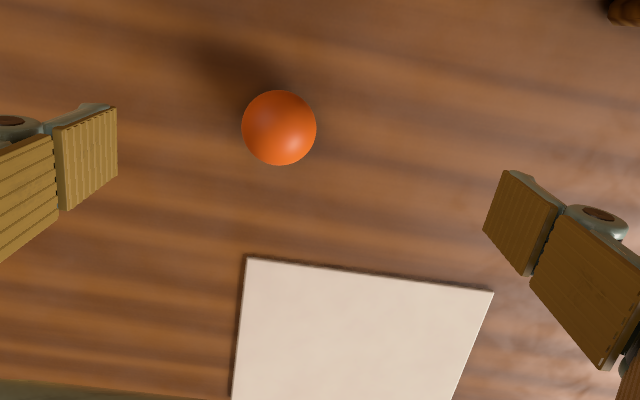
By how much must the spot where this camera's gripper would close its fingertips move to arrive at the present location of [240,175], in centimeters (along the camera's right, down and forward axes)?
(-4.7, -0.2, 7.4)

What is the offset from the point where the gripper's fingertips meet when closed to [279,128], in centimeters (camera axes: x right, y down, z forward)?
(-1.7, -2.4, 2.1)

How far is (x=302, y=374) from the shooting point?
33.9cm

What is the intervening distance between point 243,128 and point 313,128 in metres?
0.04

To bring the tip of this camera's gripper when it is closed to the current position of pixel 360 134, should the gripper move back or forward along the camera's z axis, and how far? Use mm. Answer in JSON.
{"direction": "forward", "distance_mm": 64}

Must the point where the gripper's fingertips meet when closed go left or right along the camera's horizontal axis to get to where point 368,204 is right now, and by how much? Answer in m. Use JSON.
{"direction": "right", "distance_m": 0.036}

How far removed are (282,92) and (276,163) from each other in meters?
0.04

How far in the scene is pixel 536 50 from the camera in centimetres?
24.4

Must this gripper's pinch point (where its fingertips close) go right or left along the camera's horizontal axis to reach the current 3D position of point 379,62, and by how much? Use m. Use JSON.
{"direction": "right", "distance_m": 0.038}

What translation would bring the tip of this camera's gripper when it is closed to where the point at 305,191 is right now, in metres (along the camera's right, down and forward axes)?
(-0.005, 0.008, 0.079)

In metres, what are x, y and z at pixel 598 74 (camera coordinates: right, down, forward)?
(0.162, -0.073, 0.249)

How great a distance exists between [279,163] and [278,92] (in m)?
0.04

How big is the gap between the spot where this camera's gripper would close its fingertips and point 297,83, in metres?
0.07

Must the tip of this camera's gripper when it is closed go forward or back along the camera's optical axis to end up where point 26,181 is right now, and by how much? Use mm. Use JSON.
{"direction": "back", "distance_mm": 67}

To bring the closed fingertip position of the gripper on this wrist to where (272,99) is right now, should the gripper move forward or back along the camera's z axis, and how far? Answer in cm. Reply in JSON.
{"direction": "forward", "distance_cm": 2.5}

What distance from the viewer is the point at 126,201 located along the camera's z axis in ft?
0.92

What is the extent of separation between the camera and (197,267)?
0.30m

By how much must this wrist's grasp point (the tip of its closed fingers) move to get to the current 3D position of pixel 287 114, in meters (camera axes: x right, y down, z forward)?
(-0.013, -0.031, 0.022)

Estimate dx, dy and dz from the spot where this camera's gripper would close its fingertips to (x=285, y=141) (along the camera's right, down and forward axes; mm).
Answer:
(-14, -17, 24)

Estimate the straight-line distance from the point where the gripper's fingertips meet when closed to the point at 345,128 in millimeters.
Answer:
72
